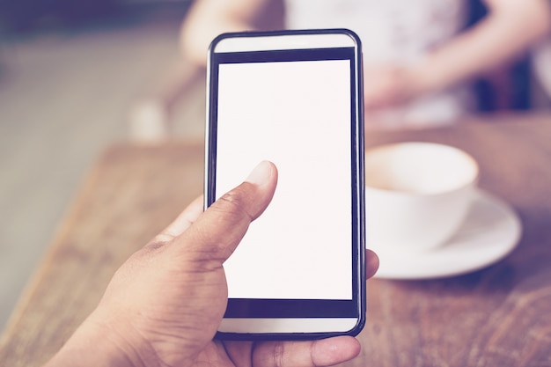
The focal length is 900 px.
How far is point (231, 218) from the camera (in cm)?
59.0
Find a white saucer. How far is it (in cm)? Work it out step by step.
Pixel: (463, 246)
Edge pixels: (375, 276), (519, 220)
Size in pixels = √((519 - 375)² + (276 - 220)²) = 155 px
Physical size ≈ 12.5 cm
Distance = focal length · physical size / size in pixels = 900 · 12.5 / 155 = 72.6 cm
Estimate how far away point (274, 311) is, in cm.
63.7
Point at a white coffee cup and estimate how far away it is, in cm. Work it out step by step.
Pixel: (416, 194)
Edge pixels: (366, 239), (465, 152)
Size in pixels = √((465 - 366)² + (239 - 152)²) = 132 px
Physical size ≈ 10.5 cm
Distance = focal length · physical size / size in pixels = 900 · 10.5 / 132 = 71.6 cm
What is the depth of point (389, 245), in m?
0.71
